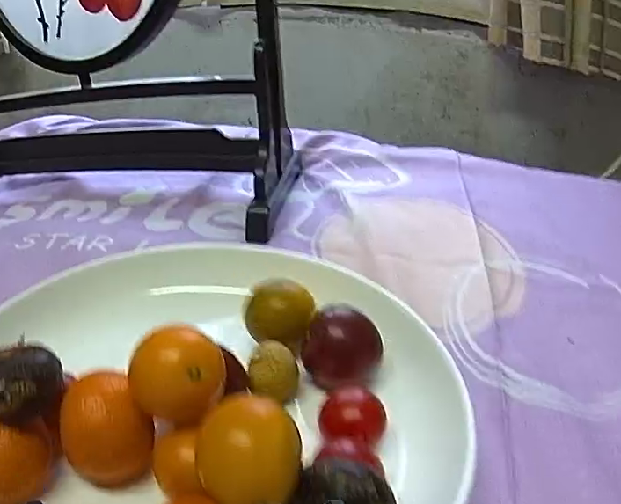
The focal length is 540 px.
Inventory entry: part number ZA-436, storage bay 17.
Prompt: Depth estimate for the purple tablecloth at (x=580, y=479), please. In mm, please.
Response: 219 mm

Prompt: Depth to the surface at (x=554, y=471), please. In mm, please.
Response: 224 mm

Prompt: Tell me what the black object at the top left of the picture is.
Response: It is a black stand or frame holding a round decorated panel.

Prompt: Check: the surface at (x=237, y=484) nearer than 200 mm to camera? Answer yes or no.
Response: yes

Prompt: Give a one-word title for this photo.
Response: Fruit

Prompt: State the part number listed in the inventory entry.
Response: ZA-436

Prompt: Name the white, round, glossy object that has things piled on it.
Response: A plate

